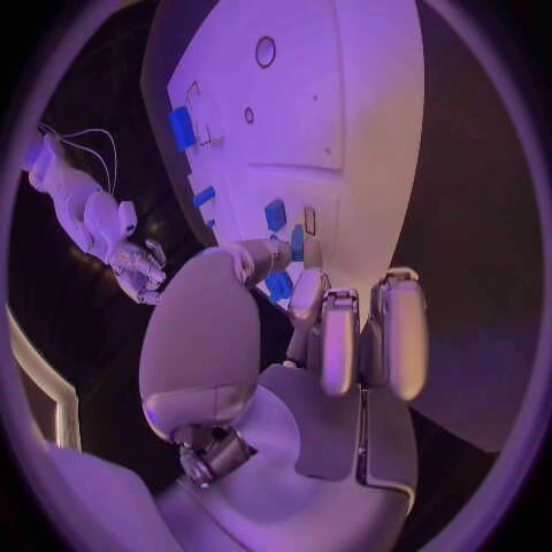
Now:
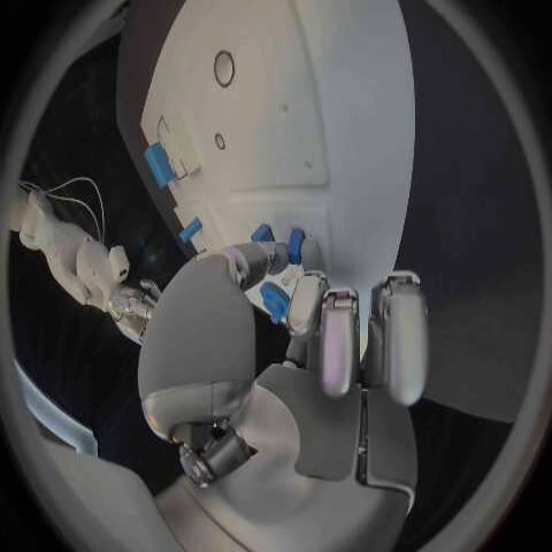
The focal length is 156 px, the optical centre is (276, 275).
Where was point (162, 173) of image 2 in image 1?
[183, 136]
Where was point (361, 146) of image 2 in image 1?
[374, 144]
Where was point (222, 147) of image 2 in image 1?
[250, 121]
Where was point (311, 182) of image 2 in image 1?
[327, 166]
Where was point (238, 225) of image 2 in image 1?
[252, 198]
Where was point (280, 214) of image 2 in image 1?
[294, 192]
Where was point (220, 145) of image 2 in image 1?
[248, 119]
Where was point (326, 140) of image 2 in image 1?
[345, 133]
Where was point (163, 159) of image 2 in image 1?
[187, 123]
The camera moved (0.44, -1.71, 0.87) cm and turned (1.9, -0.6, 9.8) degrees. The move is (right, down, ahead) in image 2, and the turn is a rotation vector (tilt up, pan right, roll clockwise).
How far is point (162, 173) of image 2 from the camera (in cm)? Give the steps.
In image 1: (183, 136)
Lens distortion: too large to triangulate
Depth ≈ 19.1 cm
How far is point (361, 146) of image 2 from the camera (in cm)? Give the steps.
In image 1: (374, 144)
Lens distortion: too large to triangulate
Depth ≈ 6.5 cm
